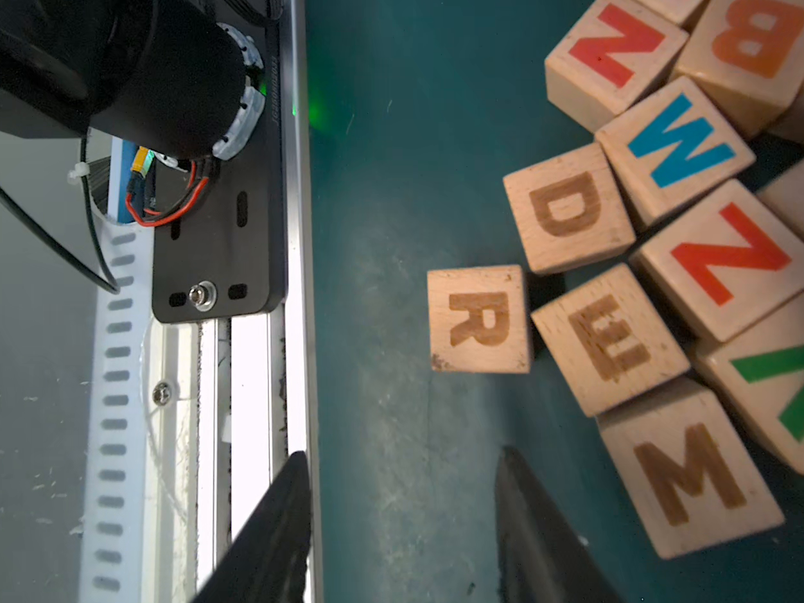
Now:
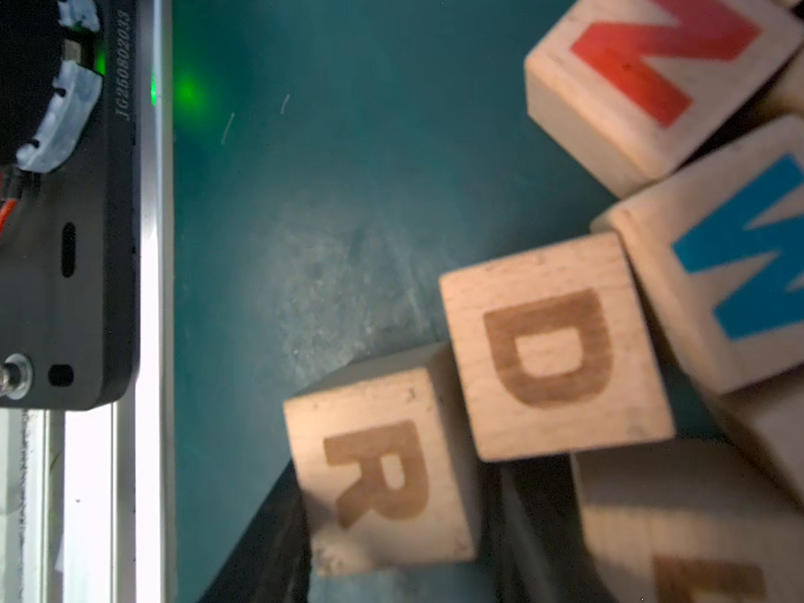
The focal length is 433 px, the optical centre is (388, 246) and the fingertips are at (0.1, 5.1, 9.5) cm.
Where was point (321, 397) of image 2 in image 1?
[452, 271]
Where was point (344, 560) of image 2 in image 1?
[449, 362]
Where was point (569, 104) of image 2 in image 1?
[570, 80]
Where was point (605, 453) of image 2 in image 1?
[594, 262]
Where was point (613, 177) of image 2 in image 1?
[594, 119]
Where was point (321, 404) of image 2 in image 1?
[451, 274]
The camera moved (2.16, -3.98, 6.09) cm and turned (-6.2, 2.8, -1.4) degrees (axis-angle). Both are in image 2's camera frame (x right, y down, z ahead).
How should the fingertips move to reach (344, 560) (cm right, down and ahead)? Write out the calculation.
Same point in image 1: (449, 362)
Lens distortion: small
With the camera's turn undone = (449, 362) rotated by (6.2, -2.8, 1.4) degrees = (424, 314)
Disparity in y = 314 - 560 = -246 px
Pixels from centre = 314 - 246 = 68 px
Depth = (focal length * move down - pixels from centre * move ahead) / disparity = (433 * (-3.98) - 68 * 6.09) / (-246) = (-1723.34 - 414.12) / (-246) = -2137.46 / (-246) = 8.7 cm
Right of the camera: about -0.9 cm
Down from the camera: about 5.9 cm
From the fingertips = (right, down, depth) - fingertips = (-0.9, 5.9, 8.7) - (0.1, 5.1, 9.5) = (-1.0, 0.8, -0.8) cm
Would closing now pinch that exact spot? yes
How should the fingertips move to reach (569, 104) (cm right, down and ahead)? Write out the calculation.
Same point in image 1: (570, 80)
Lens distortion: small, but non-square pixels can throw off triangulation
Estimated depth: about 7.7 cm
Right of the camera: about 3.2 cm
Down from the camera: about -2.3 cm
From the fingertips = (right, down, depth) - fingertips = (3.2, -2.3, 7.7) - (0.1, 5.1, 9.5) = (3.1, -7.4, -1.8) cm
Would closing now pinch that exact spot? no
